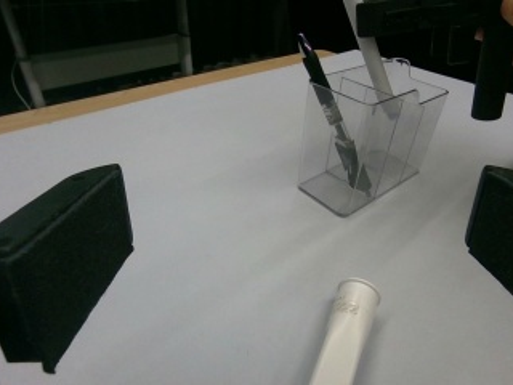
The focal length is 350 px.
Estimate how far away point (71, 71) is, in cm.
157.5
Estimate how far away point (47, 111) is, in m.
0.477
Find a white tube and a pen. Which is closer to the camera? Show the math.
White tube: pixel (358, 297), depth ≈ 20.3 cm
Pen: pixel (359, 182), depth ≈ 28.1 cm
Comparison: 20.3 < 28.1
Closer: white tube
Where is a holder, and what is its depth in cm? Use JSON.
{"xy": [369, 130], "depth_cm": 25.2}
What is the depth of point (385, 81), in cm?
28.0
